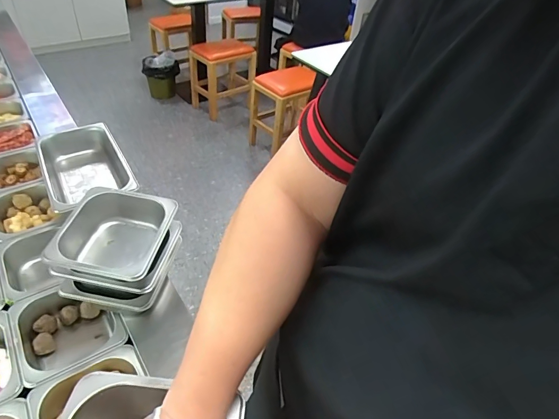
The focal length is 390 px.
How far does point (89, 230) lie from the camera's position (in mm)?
690

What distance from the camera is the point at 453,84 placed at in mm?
211

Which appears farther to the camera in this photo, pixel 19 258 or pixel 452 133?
pixel 19 258

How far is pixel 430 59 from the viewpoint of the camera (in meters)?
0.220

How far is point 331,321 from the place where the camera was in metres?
0.322

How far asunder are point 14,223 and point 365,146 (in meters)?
0.875

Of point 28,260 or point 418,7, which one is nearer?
point 418,7

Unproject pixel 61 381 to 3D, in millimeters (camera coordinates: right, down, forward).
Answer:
(-336, 265, 572)

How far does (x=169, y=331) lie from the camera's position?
0.641 metres

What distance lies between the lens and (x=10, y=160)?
1078mm

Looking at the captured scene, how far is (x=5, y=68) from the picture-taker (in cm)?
162.4

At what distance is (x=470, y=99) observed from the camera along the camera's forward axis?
8.07 inches

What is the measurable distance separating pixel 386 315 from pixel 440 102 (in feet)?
0.463

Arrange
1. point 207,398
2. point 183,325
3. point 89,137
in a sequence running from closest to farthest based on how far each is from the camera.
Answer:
point 207,398 < point 183,325 < point 89,137

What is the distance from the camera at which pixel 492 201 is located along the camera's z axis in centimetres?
19.4

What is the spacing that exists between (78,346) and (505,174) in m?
0.728

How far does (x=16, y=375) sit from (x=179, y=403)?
0.434m

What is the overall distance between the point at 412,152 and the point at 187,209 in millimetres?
1935

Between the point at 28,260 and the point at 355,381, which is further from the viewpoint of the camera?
the point at 28,260

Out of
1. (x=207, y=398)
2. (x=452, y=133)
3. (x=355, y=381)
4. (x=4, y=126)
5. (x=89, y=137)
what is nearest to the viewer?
(x=452, y=133)

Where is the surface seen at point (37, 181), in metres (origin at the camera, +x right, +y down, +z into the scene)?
(-0.624, -0.072, 0.953)

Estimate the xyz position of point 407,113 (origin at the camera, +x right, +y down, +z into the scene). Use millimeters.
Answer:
(75, -57, 237)

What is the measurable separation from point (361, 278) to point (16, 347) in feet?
2.009
